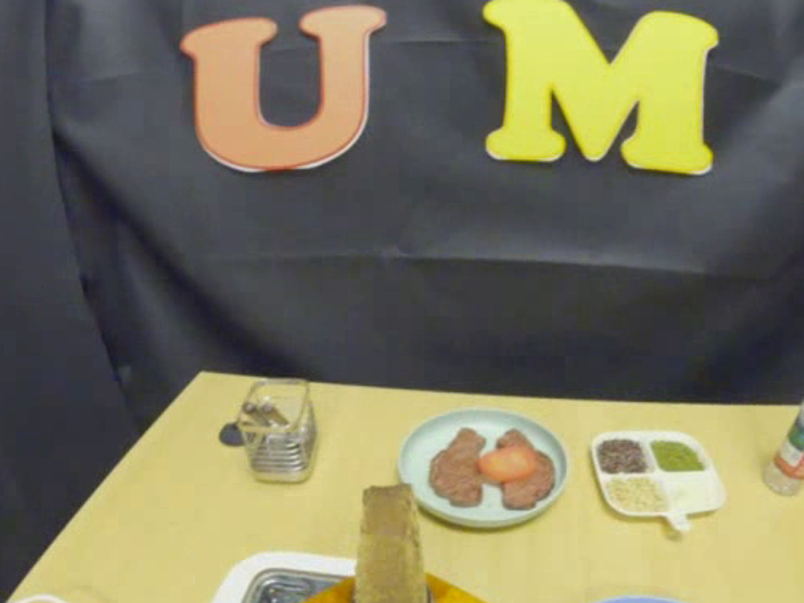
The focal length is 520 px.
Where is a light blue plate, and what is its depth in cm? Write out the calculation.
Position in the image: (487, 420)
Opposite edges: (398, 468), (568, 468)
Span in pixels = 568 - 398 = 170 px
Real span ≈ 20.2 cm
Depth = focal length · real span / span in pixels = 520 · 20.2 / 170 = 61.8 cm
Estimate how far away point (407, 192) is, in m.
0.732
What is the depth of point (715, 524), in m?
0.485
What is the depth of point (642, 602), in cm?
38.0
